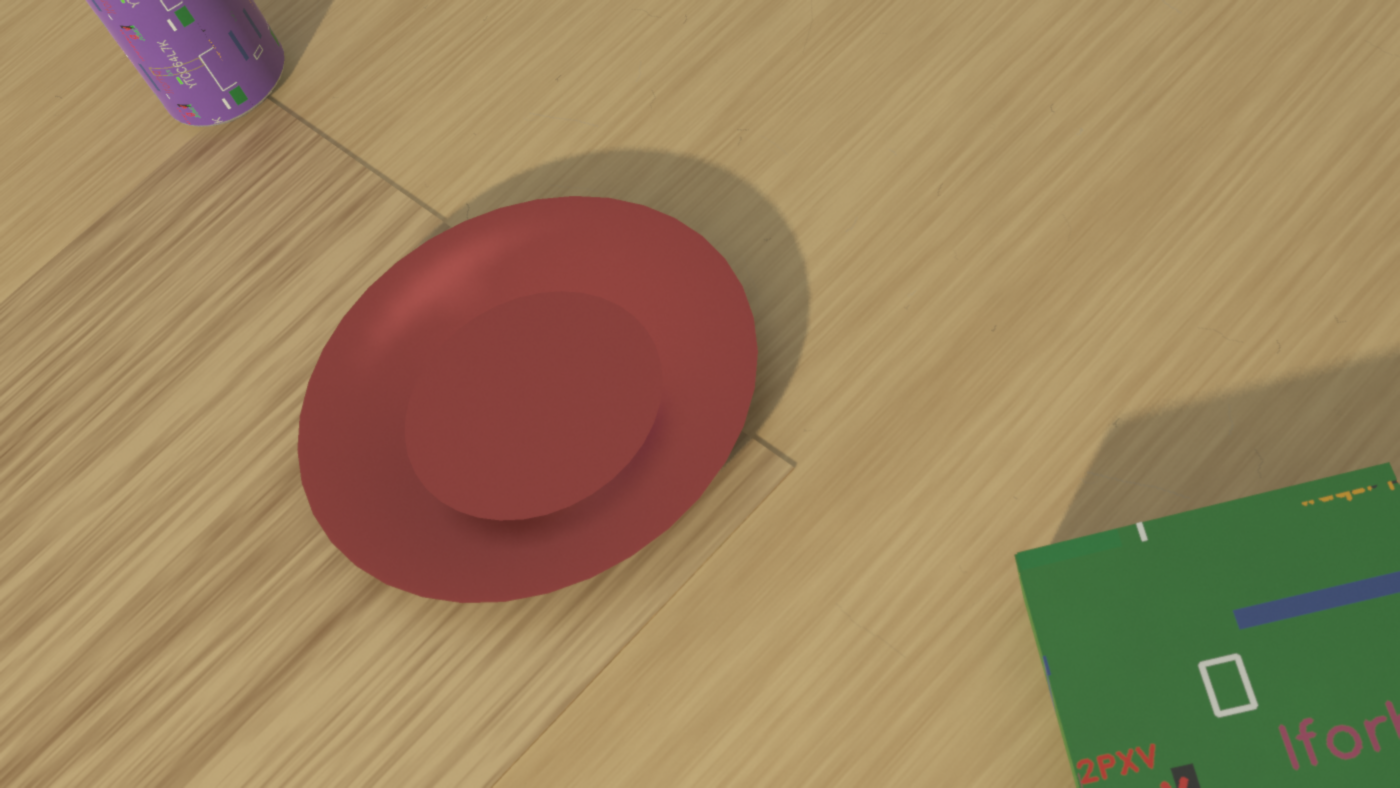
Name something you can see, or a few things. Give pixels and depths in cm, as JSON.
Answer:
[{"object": "plate", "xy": [527, 399], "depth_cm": 70.3}]

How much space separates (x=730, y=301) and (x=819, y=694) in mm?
170

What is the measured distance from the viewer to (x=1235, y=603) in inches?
21.61

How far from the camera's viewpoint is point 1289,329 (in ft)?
2.092

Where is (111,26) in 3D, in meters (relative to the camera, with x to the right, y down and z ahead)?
(-0.275, -0.172, 0.797)

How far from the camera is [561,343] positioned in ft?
2.344

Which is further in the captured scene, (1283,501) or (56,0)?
(56,0)

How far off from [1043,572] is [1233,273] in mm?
164

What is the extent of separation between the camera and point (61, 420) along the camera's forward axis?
76.7cm

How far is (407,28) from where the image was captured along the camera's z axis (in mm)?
858

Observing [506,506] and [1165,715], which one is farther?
[506,506]

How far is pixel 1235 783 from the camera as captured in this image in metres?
0.518

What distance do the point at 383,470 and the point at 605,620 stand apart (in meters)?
0.121

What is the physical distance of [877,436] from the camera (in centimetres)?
65.7

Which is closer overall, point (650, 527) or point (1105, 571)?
point (1105, 571)

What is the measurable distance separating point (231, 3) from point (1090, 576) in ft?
1.622

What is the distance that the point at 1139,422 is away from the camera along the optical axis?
63.2cm

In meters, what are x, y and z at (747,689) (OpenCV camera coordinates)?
(0.017, 0.106, 0.613)
